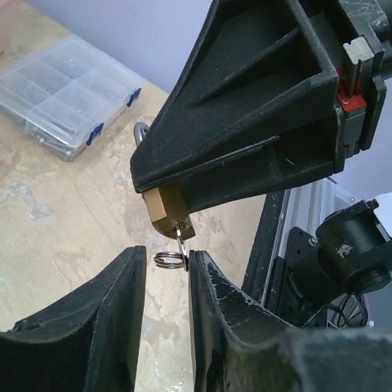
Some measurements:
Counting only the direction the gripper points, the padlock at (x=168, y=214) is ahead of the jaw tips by 0.4 inches.
